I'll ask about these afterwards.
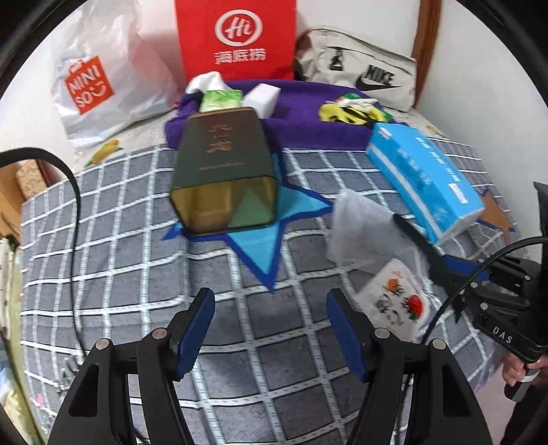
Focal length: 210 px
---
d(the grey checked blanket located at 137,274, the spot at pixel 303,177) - 19.1 centimetres
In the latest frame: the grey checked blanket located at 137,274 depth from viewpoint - 15.5 centimetres
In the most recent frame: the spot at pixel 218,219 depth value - 16.8 centimetres
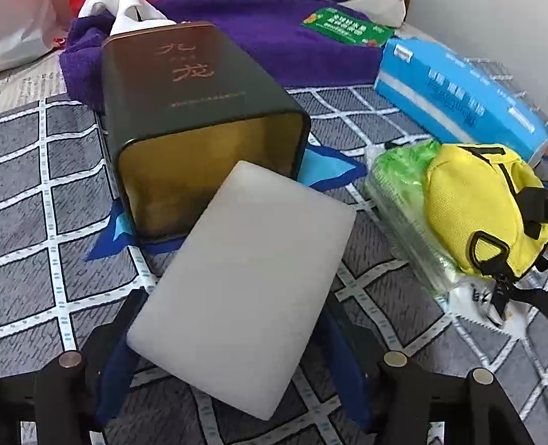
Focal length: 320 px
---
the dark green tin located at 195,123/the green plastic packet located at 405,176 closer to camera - the dark green tin
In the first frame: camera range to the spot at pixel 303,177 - 22.0 centimetres
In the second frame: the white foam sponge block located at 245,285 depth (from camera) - 9.7 centimetres
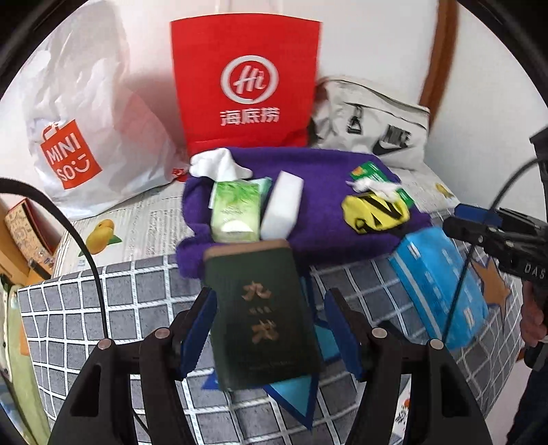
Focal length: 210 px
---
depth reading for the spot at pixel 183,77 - 22.3 centimetres
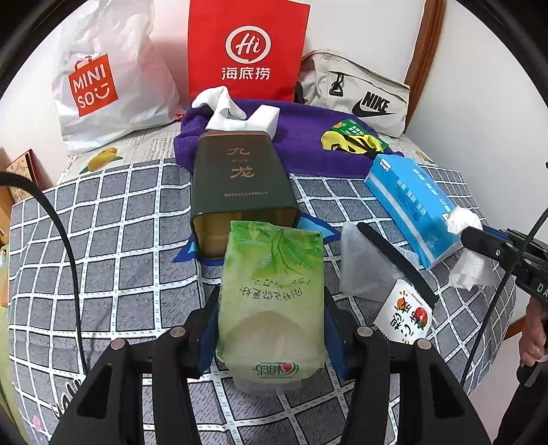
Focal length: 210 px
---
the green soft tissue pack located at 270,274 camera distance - 9.9 centimetres
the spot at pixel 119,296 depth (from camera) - 14.3 centimetres
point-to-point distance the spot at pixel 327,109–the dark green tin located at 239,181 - 36.3 centimetres
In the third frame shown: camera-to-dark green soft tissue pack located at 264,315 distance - 14.7 centimetres
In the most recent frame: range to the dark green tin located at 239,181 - 15.3 centimetres
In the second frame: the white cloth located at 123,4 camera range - 22.1 centimetres
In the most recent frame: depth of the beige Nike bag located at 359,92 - 37.0 centimetres
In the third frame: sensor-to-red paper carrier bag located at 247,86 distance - 26.1 centimetres
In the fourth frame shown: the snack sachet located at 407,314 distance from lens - 15.8 centimetres
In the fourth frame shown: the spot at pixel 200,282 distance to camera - 16.0 centimetres
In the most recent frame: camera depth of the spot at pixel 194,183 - 15.1 centimetres
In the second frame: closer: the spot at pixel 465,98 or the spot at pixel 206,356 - the spot at pixel 206,356
